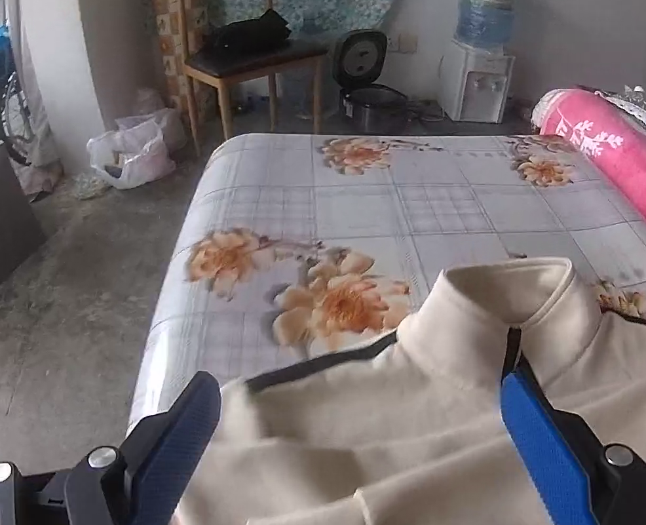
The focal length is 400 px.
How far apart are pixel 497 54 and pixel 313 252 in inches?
63.60

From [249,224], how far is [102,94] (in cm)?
132.5

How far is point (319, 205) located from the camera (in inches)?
18.09

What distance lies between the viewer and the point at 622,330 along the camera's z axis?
289 mm

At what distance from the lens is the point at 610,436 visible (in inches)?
8.61

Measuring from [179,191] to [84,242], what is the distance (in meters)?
0.384

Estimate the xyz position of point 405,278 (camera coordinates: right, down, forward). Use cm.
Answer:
(7.8, 1.5, 37.3)

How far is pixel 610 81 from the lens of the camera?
170.4 centimetres

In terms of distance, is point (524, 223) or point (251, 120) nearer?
point (524, 223)

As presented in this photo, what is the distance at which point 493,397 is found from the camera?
0.259 meters

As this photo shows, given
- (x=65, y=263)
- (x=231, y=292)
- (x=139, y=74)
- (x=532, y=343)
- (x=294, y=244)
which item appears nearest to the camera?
(x=532, y=343)

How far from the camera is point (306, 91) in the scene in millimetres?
1674

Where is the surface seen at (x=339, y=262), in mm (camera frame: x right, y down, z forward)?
(16, 0, 390)

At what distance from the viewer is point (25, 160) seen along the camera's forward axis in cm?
143.0

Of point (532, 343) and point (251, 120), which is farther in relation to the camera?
point (251, 120)

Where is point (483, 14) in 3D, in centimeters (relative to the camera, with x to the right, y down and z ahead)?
(66.6, -108.5, 139.9)

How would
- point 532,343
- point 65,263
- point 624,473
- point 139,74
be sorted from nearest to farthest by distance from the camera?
point 624,473
point 532,343
point 65,263
point 139,74

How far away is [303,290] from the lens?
36.4cm

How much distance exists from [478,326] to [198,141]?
149.2cm

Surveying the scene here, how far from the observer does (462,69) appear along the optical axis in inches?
62.86

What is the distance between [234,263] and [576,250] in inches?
14.83

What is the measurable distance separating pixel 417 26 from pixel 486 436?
1.902 metres

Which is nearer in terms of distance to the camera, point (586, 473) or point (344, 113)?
point (586, 473)
